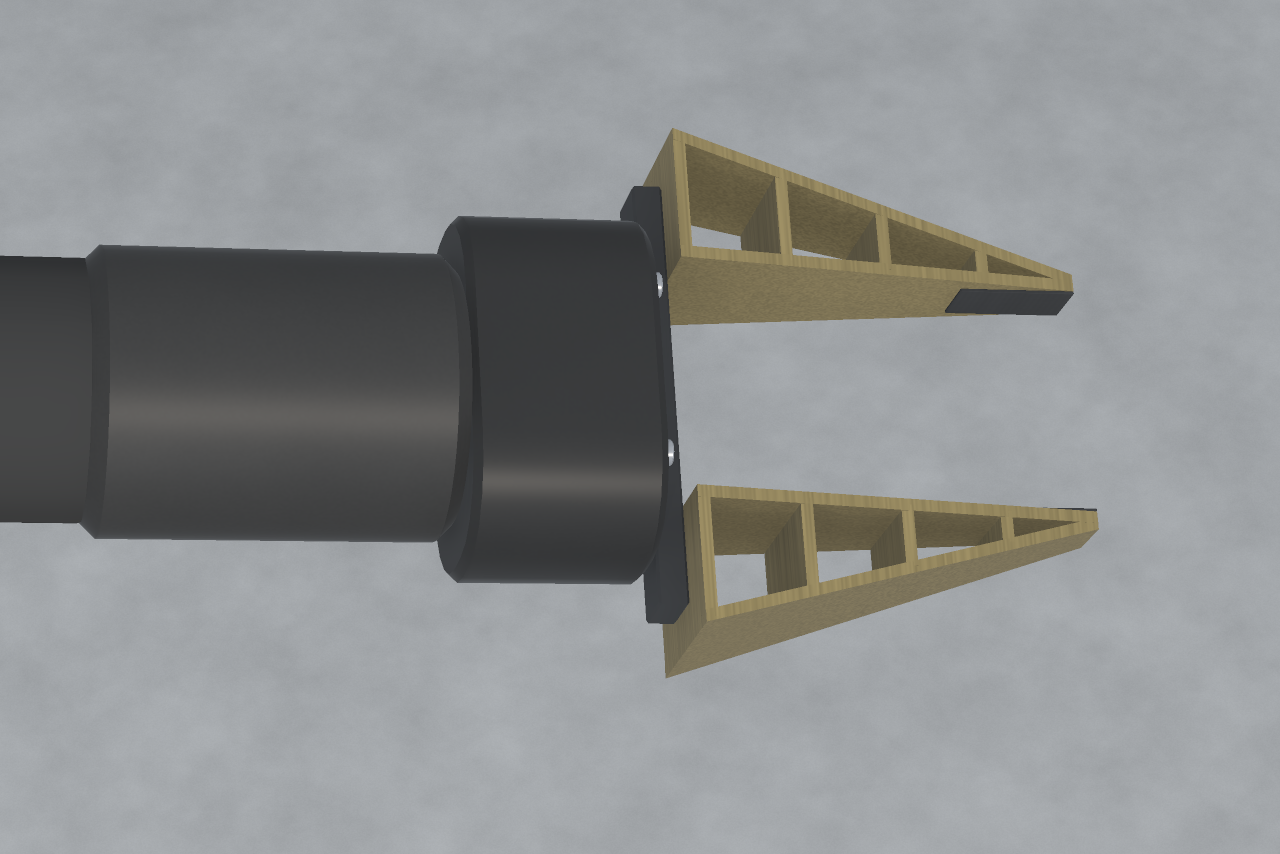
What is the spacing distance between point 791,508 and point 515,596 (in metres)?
1.434

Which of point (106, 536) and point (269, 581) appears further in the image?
point (269, 581)

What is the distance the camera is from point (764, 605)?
0.749 metres

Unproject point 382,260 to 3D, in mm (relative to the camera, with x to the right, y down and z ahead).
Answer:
(-48, -31, 755)

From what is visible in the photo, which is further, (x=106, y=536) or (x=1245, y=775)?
(x=1245, y=775)

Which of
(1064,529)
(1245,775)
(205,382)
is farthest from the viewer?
(1245,775)

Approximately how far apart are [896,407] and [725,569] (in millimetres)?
154

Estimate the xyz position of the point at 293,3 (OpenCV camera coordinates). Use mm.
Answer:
(-215, -263, 2492)

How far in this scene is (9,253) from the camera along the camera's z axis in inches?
92.62

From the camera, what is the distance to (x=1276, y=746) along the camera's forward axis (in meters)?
2.131

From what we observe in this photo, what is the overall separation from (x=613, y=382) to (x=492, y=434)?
0.026 meters

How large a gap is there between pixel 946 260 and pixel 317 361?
0.453 feet

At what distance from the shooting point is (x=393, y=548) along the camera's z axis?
2212 millimetres

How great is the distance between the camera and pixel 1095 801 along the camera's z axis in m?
2.107

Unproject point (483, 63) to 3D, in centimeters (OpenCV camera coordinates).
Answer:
(-9.6, -22.2, 246.0)

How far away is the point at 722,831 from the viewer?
2092mm

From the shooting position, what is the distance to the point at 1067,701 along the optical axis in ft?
7.050

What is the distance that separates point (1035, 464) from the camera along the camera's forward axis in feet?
7.402

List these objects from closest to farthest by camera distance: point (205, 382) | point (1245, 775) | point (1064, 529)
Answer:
point (205, 382), point (1064, 529), point (1245, 775)

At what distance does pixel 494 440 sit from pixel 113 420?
70 millimetres

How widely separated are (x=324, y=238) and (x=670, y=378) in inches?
63.18

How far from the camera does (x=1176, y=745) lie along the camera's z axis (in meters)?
2.131

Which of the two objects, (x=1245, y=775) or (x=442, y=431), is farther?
(x=1245, y=775)
